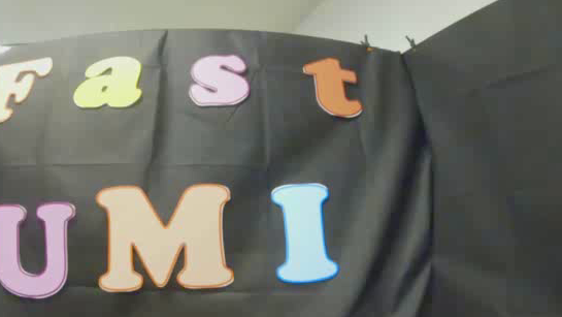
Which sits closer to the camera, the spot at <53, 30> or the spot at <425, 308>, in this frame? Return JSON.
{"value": "spot at <425, 308>"}
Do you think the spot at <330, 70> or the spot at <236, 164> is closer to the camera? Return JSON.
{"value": "spot at <236, 164>"}
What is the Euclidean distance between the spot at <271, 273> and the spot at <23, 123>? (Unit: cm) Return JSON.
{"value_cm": 97.6}
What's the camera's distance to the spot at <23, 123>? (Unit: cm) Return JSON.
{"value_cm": 89.3}
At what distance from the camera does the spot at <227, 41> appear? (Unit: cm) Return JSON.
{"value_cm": 116.9}
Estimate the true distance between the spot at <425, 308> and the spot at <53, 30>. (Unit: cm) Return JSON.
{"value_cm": 212.8}
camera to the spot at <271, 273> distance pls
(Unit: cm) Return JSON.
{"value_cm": 85.2}
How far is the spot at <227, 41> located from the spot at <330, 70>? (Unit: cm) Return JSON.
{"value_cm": 38.3}
